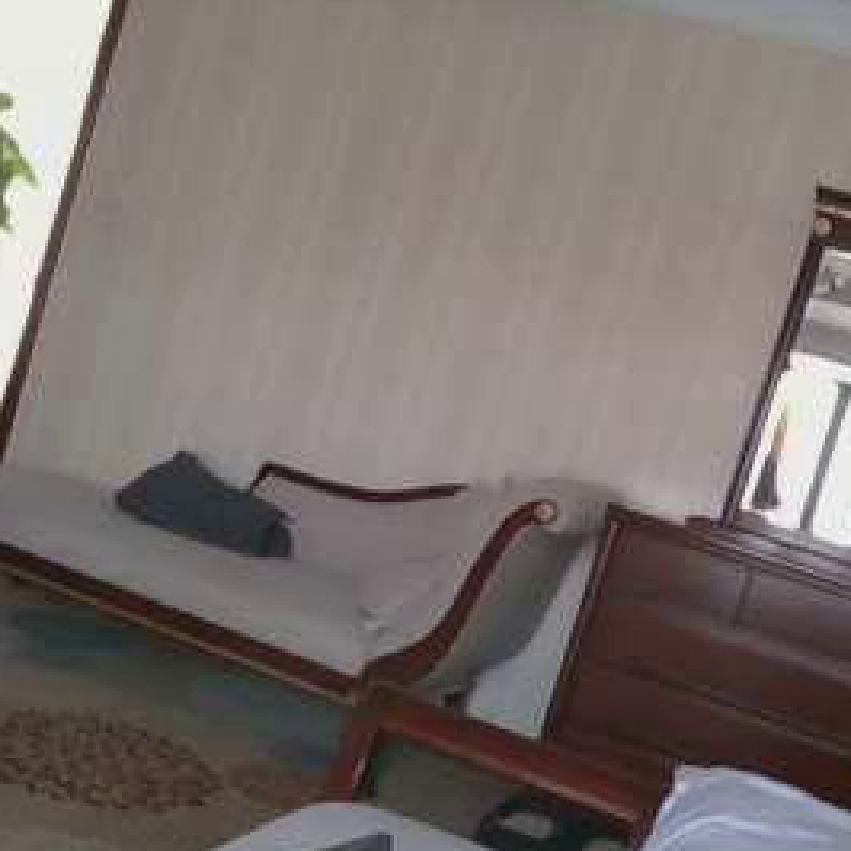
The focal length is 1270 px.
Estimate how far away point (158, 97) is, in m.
3.968
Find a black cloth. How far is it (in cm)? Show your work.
Pixel: (177, 497)
Edges: (140, 477), (289, 536)
Apparent span = sqrt((289 - 140)**2 + (536 - 477)**2) = 160 px
True span ~ 45.4 cm
Depth = focal length * true span / apparent span = 1270 * 45.4 / 160 = 360.4 cm
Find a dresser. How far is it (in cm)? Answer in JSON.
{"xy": [724, 651], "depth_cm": 321.7}
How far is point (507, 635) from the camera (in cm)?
339.9
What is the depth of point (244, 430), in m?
3.946
